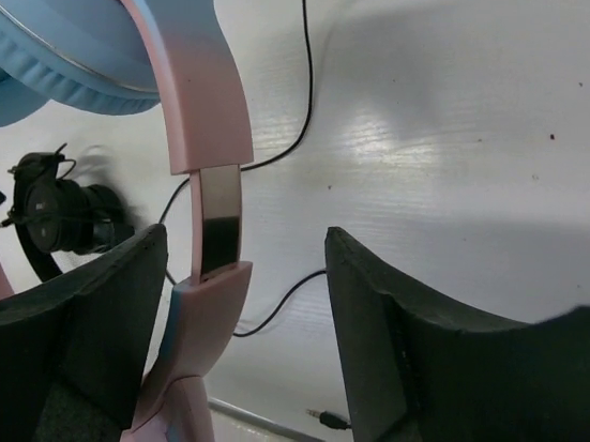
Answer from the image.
Ignoring sideways offset, the black headset near (x=57, y=214) is ahead of the fingertips along the approach axis by 5.1 inches.
Measured against the claw, the black headset near (x=57, y=214) lies left.
